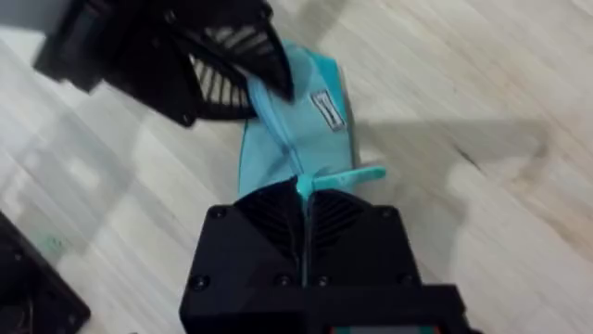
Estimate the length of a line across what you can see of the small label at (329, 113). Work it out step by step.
True size: about 3.2 cm
Edges: (318, 92), (339, 130)
Size in pixels = sqrt((339 - 318)^2 + (130 - 92)^2) = 43 px
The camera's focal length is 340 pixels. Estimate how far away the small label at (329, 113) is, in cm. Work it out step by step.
Depth = focal length * true size / size in pixels = 340 * 3.2 / 43 = 25.3 cm
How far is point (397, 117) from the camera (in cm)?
29.2
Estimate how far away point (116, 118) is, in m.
0.347
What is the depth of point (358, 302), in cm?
9.9
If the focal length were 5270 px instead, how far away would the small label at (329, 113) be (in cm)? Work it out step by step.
Depth = focal length * true size / size in pixels = 5270 * 3.2 / 43 = 392.2 cm
